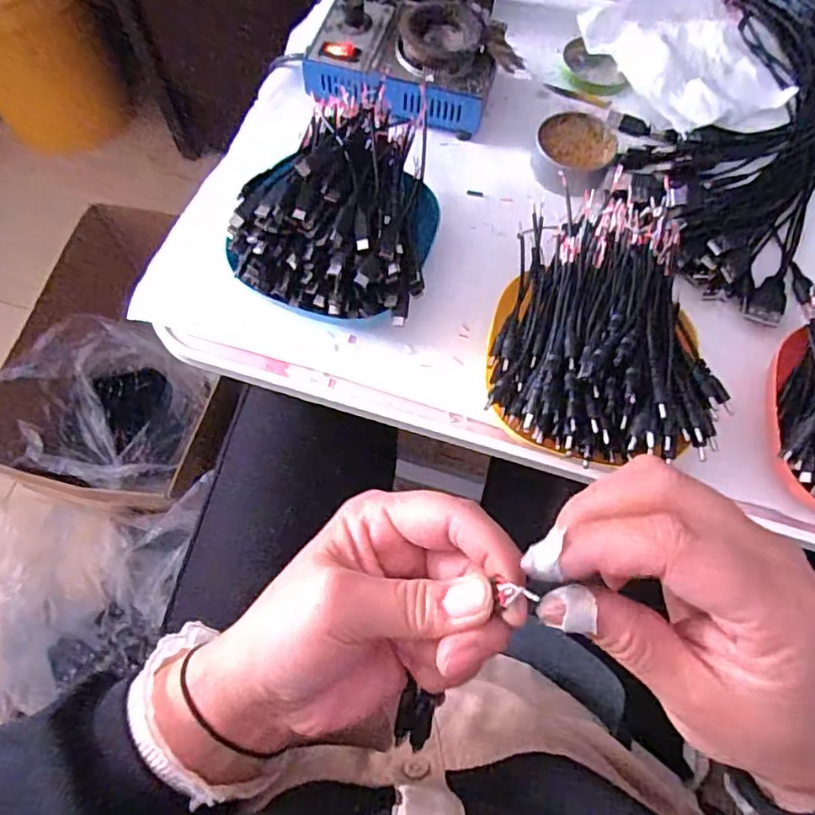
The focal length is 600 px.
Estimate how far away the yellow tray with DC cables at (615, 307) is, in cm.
39.9
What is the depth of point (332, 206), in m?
0.39
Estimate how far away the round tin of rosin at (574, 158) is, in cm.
48.0
